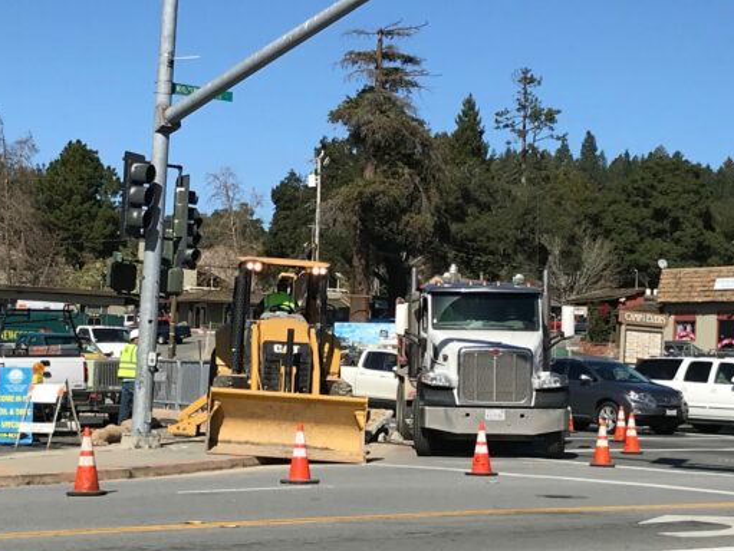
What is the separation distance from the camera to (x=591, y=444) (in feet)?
83.9

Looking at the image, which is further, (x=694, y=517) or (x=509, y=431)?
(x=509, y=431)

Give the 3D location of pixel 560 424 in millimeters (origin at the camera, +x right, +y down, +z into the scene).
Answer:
(3158, 2426, 20549)

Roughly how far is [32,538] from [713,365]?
23664mm

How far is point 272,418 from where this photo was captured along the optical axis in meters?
19.7

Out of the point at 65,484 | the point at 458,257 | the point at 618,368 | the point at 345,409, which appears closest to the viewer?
the point at 65,484

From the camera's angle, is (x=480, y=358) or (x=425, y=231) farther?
(x=425, y=231)

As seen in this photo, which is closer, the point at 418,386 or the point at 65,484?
the point at 65,484

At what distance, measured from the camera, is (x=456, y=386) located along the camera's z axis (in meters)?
20.5

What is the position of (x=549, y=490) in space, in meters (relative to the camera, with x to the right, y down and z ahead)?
(2.31, 2.72, 15.94)

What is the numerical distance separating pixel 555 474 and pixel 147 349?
262 inches

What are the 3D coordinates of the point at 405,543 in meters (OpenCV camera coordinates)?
(0.34, 2.38, 11.09)

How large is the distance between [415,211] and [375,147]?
387cm

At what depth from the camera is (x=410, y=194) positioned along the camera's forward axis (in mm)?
63649

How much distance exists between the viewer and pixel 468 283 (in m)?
22.5

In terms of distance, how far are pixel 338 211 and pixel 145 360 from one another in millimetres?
43775

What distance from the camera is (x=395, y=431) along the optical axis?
25.7 m

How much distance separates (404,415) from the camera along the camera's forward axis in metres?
23.1

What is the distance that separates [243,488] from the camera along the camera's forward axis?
50.1 feet

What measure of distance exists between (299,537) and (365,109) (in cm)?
5173

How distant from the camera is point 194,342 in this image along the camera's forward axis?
6669 centimetres

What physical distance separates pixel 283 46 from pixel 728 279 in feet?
137

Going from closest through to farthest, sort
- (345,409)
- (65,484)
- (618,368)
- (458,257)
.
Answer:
(65,484), (345,409), (618,368), (458,257)
